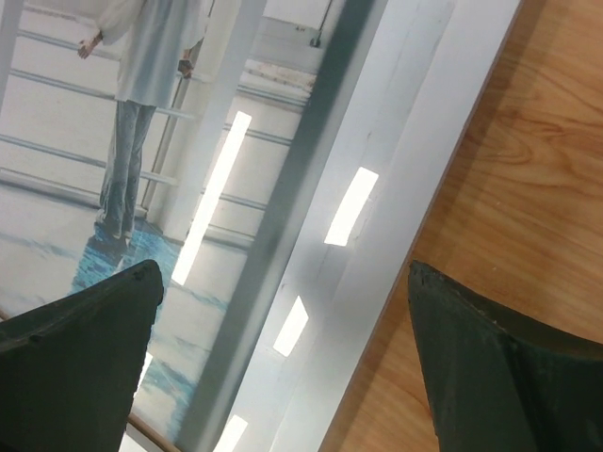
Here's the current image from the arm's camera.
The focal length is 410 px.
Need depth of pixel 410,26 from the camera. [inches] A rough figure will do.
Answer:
6 in.
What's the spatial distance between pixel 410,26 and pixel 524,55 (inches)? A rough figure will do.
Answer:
2 in.
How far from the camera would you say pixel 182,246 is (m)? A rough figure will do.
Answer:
0.21 m.
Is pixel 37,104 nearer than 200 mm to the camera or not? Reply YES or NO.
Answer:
NO.
